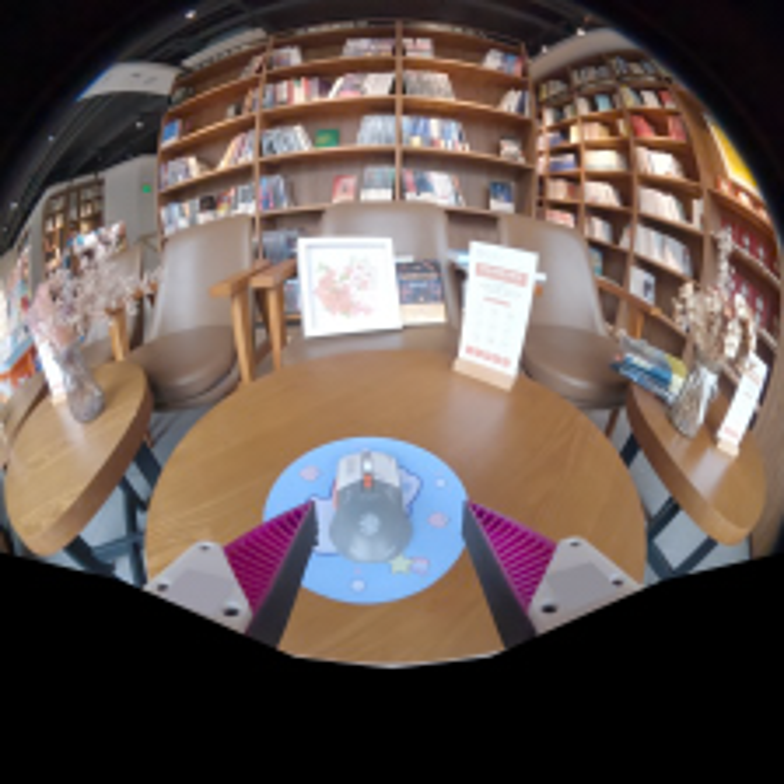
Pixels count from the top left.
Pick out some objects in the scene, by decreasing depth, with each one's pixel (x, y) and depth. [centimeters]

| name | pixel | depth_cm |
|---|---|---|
| book | [344, 187] | 168.9 |
| book | [502, 194] | 160.5 |
| book | [323, 138] | 144.1 |
| brown leather chair | [414, 229] | 94.4 |
| book | [421, 288] | 92.2 |
| brown leather chair | [568, 348] | 84.8 |
| white picture frame | [348, 285] | 84.7 |
| brown leather chair | [197, 344] | 82.5 |
| white sign with stand | [498, 288] | 41.7 |
| wooden side table | [523, 453] | 35.0 |

